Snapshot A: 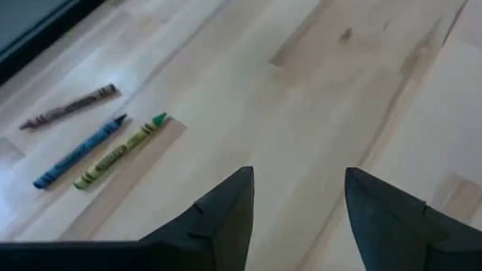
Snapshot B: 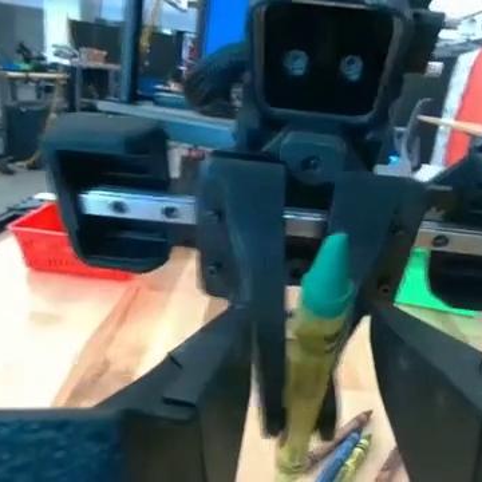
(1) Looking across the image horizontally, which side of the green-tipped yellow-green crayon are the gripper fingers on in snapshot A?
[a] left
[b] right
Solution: b
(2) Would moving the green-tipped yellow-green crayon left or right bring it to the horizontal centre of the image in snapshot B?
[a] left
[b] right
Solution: a
